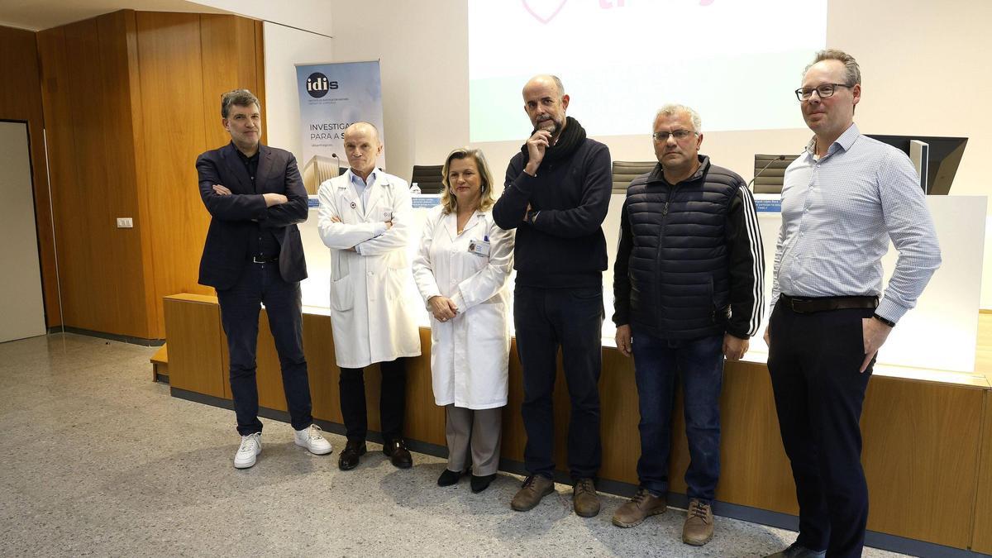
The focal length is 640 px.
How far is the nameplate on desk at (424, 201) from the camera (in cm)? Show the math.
Opposite edges: (411, 200), (441, 200)
Real size: about 16.5 cm
Apparent size = 441 - 411 = 30 px
Distance from the camera = focal length * real size / apparent size = 640 * 16.5 / 30 = 352.0 cm
